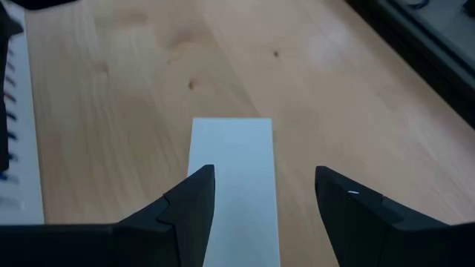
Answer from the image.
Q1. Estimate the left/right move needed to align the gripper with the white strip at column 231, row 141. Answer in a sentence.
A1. The lateral move that lines the hand up with the white strip at column 231, row 141 is 1.5 centimetres left.

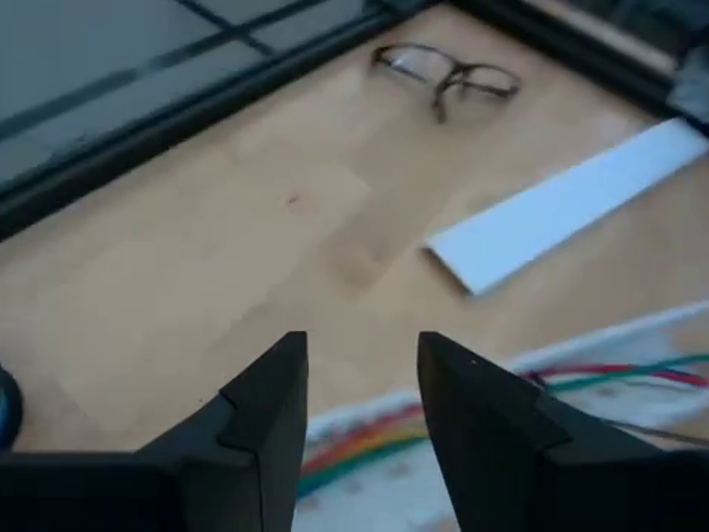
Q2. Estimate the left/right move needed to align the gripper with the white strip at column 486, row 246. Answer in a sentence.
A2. The lateral move that lines the hand up with the white strip at column 486, row 246 is 10.4 centimetres right.

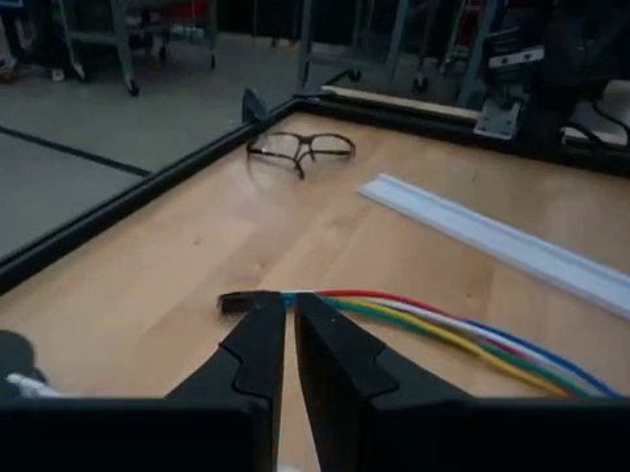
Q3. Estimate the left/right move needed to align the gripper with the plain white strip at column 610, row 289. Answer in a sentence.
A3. The lateral move that lines the hand up with the plain white strip at column 610, row 289 is 29.7 centimetres right.

